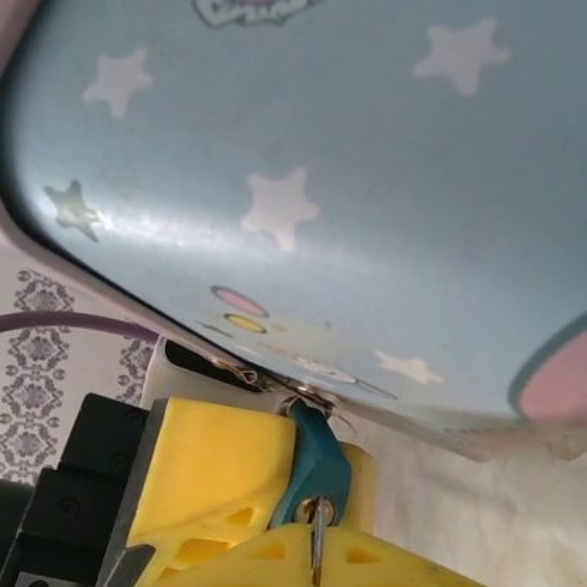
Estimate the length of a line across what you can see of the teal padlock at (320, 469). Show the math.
True size ≈ 1.2 cm
Edge pixels: (293, 465), (352, 474)
Size in the image = √((352 − 293)² + (474 − 465)²) = 60 px
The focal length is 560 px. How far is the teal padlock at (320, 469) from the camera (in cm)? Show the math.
Distance from the camera = focal length × true size / size in the image = 560 × 1.2 / 60 = 11.2 cm
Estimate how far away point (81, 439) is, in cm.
16.6
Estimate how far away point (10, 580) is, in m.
0.15
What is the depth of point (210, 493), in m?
0.11
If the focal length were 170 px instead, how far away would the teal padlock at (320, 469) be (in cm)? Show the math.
Distance from the camera = focal length × true size / size in the image = 170 × 1.2 / 60 = 3.4 cm
